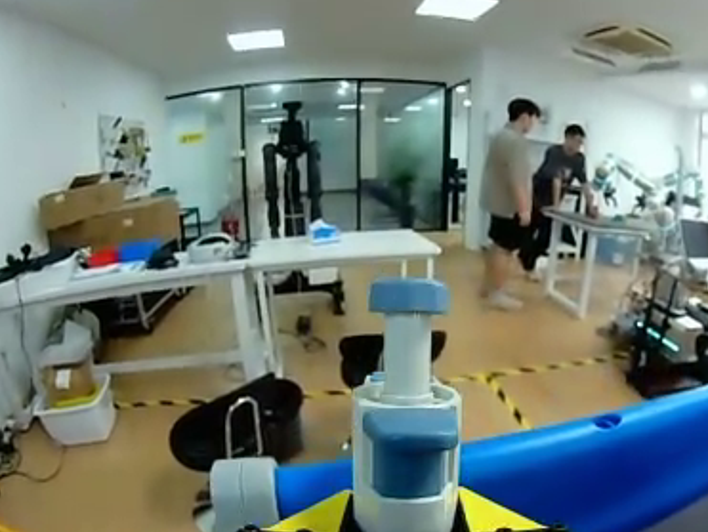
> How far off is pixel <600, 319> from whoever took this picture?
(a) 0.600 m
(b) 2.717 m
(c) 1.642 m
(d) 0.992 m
(b)
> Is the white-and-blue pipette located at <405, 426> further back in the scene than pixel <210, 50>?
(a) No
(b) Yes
(a)
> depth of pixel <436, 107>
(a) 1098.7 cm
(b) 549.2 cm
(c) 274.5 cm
(b)
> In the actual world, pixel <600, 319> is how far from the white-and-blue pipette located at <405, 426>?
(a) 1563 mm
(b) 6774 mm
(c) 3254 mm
(c)
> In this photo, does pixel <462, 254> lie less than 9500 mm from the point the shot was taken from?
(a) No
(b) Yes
(b)
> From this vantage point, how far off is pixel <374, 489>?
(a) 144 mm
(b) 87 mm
(b)
